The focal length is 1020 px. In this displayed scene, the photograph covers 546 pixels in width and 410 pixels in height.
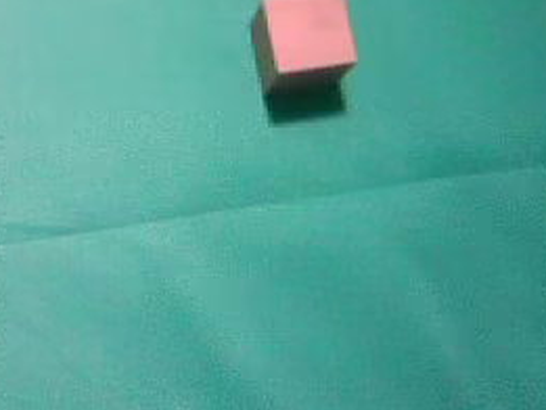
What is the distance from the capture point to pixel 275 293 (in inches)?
14.99

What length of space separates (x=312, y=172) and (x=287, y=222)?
22 mm

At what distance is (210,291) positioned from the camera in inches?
14.81

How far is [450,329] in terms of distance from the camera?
39.1 centimetres

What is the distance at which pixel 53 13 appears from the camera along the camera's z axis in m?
0.382

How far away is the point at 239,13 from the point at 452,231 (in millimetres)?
118

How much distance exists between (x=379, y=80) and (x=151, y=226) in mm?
107

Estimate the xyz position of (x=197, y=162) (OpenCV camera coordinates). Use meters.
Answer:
(-0.028, -0.016, 0.383)

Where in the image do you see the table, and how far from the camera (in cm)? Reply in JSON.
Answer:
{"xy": [235, 316], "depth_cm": 37.6}

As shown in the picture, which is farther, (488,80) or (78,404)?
(488,80)

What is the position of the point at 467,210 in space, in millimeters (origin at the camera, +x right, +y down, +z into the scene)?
(76, 2, 401)

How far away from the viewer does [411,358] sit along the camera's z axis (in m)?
0.387

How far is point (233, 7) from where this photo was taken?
1.299 feet

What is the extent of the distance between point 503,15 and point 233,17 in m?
0.112

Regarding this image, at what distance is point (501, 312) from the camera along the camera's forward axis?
39.6 centimetres

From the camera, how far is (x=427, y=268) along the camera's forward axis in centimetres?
39.4
